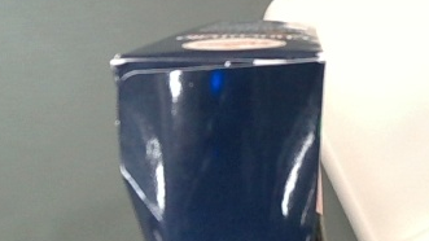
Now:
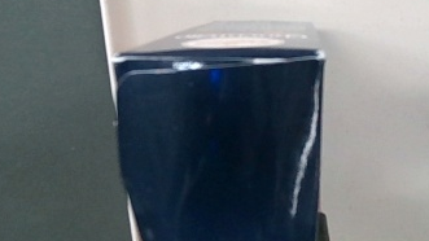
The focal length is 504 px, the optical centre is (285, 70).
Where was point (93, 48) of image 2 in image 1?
hidden
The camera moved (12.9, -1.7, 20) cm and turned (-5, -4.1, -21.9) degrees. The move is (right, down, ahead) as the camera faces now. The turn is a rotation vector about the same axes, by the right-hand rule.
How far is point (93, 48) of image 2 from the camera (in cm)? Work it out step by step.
Match in image 1: hidden, so can't triangulate
Depth: about 23.4 cm
